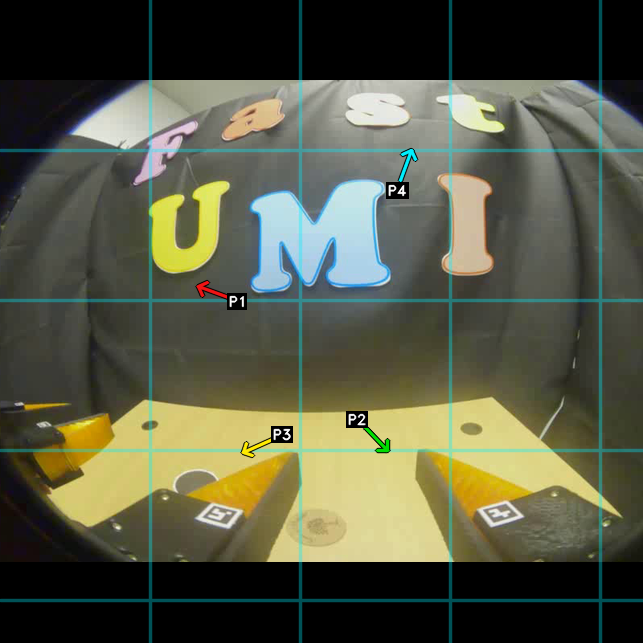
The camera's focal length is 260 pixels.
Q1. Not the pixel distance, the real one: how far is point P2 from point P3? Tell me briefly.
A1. Close to 275 millimeters.

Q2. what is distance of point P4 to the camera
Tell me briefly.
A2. Depth: 528 millimeters.

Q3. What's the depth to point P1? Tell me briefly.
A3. It's 668 millimeters away.

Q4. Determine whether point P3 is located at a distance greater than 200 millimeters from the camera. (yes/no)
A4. Yes

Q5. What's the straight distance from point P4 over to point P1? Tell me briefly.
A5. I'd say 723 millimeters.

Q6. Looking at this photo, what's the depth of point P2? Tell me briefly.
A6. It's roughly 398 millimeters from the lens.

